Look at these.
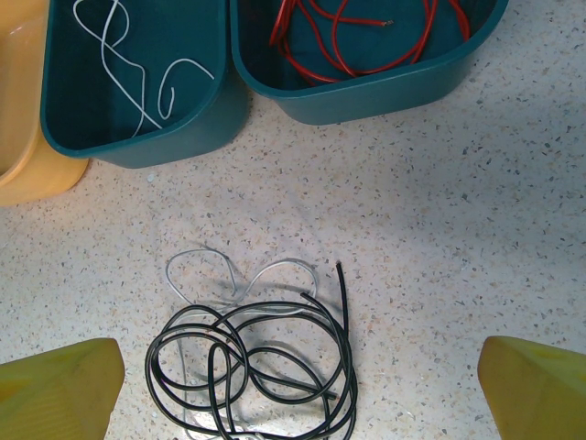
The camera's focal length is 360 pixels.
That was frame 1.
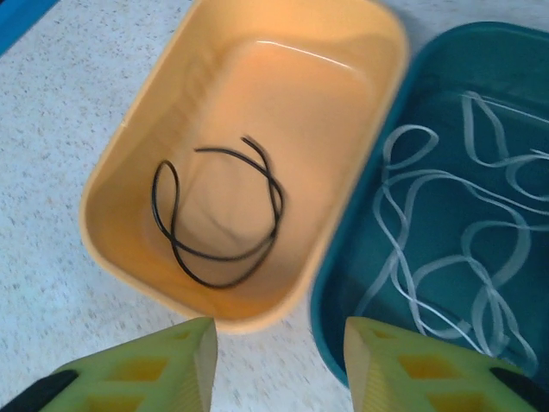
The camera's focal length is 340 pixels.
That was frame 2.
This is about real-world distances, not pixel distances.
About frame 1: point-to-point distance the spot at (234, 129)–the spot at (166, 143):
5.5 cm
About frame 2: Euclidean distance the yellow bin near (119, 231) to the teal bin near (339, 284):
16.5 cm
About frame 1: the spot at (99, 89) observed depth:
33.0 cm
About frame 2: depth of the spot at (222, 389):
24.5 cm
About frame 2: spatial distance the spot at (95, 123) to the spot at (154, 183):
10.4 cm
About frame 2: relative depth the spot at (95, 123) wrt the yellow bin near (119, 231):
7.1 cm
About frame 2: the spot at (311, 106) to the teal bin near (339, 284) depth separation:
4.3 cm
